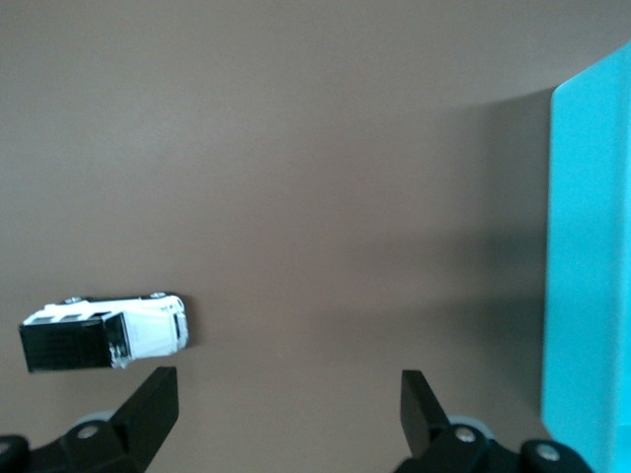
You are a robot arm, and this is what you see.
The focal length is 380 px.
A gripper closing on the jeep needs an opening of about 2.3 in.
